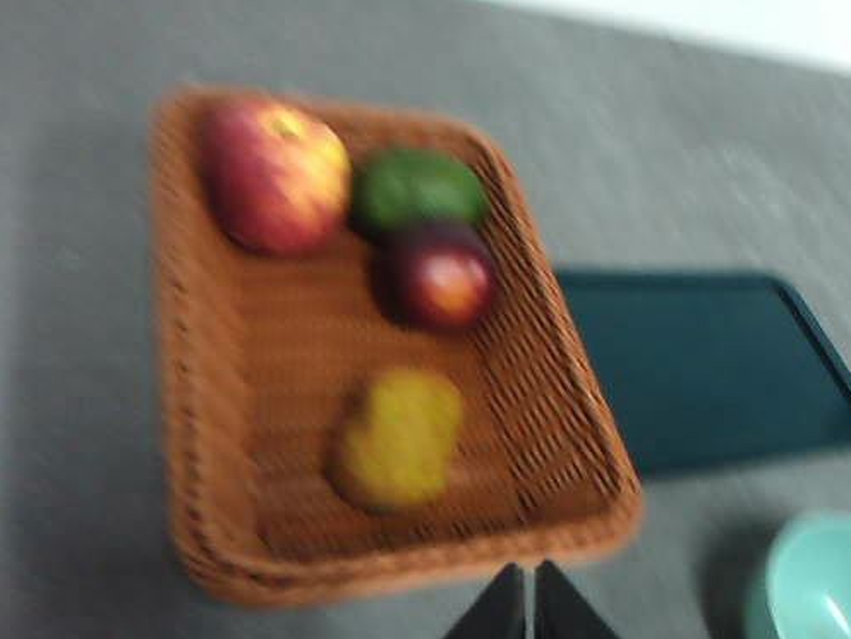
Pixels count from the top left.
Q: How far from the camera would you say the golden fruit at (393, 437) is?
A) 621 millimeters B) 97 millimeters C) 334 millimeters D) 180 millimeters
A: C)
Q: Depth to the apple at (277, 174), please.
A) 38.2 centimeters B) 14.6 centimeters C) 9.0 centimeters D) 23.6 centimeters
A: A)
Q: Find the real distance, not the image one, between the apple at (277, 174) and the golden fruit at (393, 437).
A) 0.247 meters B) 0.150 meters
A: B)
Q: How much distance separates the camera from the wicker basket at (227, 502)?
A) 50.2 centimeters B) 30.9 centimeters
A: B)
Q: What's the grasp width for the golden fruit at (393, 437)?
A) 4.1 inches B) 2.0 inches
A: B)
